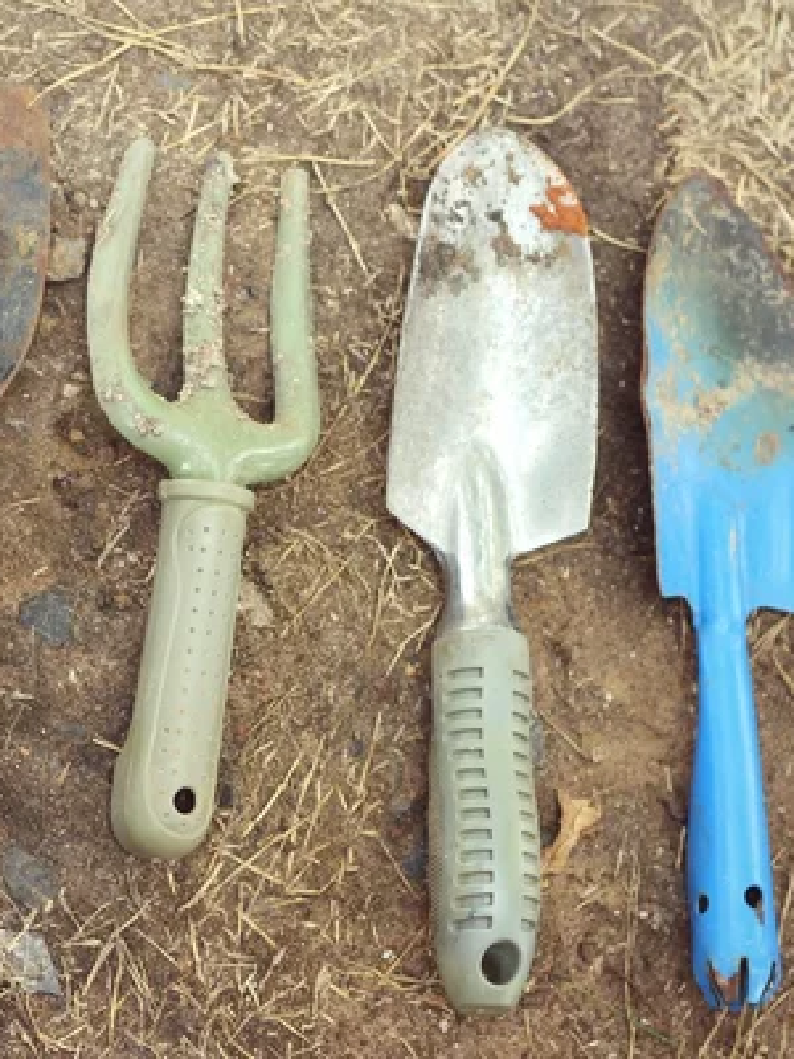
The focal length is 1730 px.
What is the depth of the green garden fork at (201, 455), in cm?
52.1
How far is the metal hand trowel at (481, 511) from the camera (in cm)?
56.0
